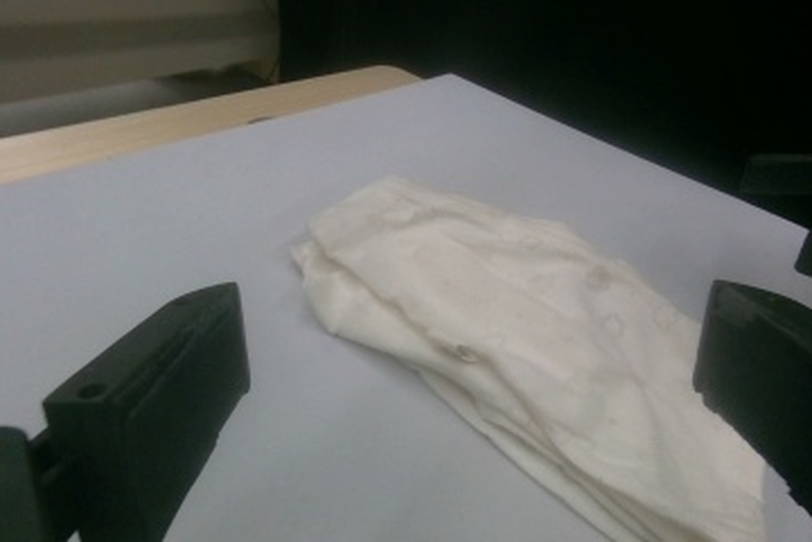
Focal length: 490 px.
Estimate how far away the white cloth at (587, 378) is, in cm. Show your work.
Real size ≈ 26.3 cm
Edge pixels: (345, 199), (760, 506)
Size in the image = sqrt((760 - 345)^2 + (506 - 199)^2) = 516 px
Distance from the camera = focal length * real size / size in the image = 490 * 26.3 / 516 = 25.0 cm
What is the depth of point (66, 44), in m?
1.175
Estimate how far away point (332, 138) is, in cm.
41.8
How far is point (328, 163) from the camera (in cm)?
38.5
